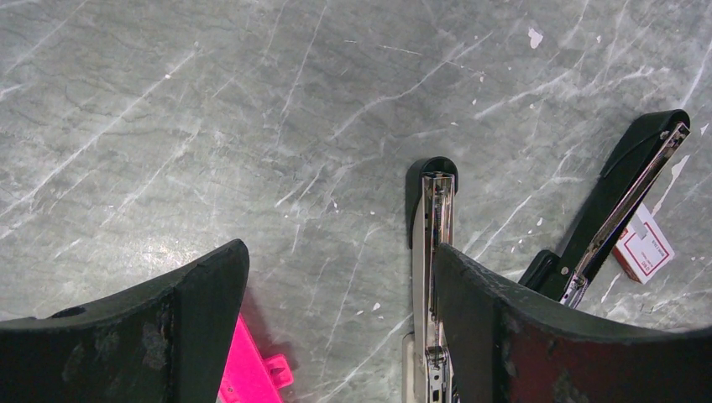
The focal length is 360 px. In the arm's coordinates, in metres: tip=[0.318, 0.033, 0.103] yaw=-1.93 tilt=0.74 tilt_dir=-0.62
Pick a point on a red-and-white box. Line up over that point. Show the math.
Red-and-white box: at (644, 252)
Where the gripper would land: (313, 204)
Error right in the image ≈ 0.274 m
Error up in the image ≈ -0.048 m
Image right, in the arm's axes = (cos(yaw), sin(yaw)) = (cos(-1.93), sin(-1.93)) = (-0.352, -0.936)
Image up, in the arm's axes = (-sin(yaw), cos(yaw)) = (0.936, -0.352)
Move = error right · image right + error up · image up = 0.274 · (-0.352, -0.936) + (-0.048) · (0.936, -0.352) = (-0.141, -0.240) m
Goal = tip + move = (0.318, 0.033) + (-0.141, -0.240) = (0.177, -0.207) m
Length of the move = √((-0.141)² + (-0.240)²) = 0.278 m
Lined up before moving (within 0.02 m)? 0.278 ≥ 0.02, so no
